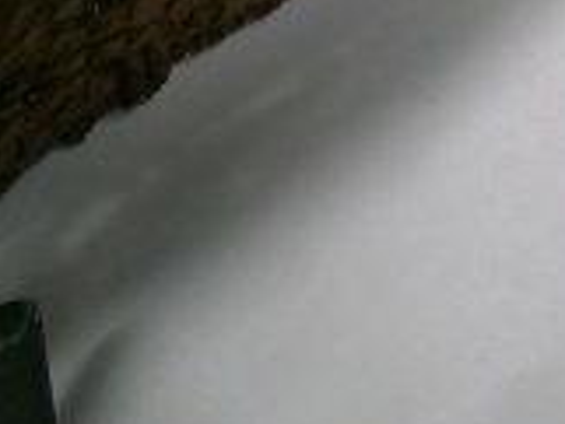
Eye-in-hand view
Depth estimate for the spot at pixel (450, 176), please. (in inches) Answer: Around 4.4 in
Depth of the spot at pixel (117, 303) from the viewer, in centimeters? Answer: Around 10.5 cm
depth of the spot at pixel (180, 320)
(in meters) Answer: Around 0.103 m
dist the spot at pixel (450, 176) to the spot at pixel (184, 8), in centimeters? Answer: Around 4.6 cm
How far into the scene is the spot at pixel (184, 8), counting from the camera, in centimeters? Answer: Around 11.4 cm
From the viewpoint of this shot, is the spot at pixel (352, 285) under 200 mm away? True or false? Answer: True
